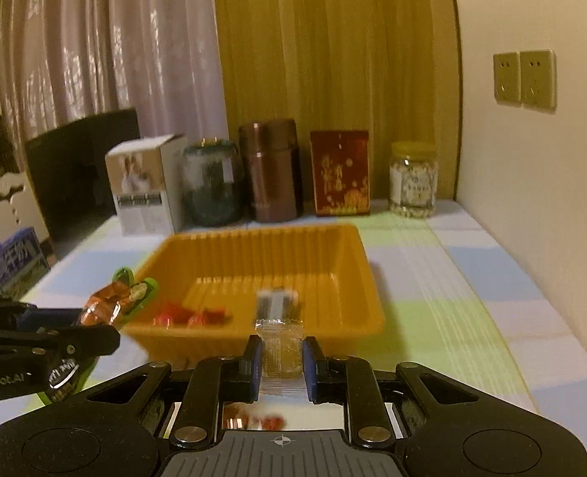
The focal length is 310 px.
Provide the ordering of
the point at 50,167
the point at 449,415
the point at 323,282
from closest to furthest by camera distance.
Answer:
the point at 449,415, the point at 323,282, the point at 50,167

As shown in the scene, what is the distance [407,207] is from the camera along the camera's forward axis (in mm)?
575

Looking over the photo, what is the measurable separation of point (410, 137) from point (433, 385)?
2.083ft

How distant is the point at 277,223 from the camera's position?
1.967ft

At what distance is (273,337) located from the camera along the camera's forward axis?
13.7cm

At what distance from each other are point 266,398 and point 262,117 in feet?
1.75

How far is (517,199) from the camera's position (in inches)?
16.30

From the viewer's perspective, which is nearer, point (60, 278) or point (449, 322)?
point (449, 322)

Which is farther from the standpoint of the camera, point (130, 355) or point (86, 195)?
point (86, 195)

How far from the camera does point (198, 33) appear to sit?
1213 millimetres

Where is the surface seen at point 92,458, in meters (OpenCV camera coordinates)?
(-0.036, 0.039, 0.037)

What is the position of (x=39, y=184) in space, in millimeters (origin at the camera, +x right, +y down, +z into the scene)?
(-820, -202, 762)

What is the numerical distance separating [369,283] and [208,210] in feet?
1.27

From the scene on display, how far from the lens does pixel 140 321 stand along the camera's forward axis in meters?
0.31

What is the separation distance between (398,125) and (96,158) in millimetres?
769

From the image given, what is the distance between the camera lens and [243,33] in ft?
1.75

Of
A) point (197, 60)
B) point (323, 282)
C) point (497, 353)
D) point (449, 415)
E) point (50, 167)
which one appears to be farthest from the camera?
point (197, 60)

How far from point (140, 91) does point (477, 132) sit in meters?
1.52

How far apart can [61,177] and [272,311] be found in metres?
0.84

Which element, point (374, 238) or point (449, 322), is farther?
point (374, 238)

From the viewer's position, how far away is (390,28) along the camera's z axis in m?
0.51

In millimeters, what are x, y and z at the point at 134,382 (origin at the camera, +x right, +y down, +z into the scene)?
(-42, 38, 69)

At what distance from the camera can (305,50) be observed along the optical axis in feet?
1.79
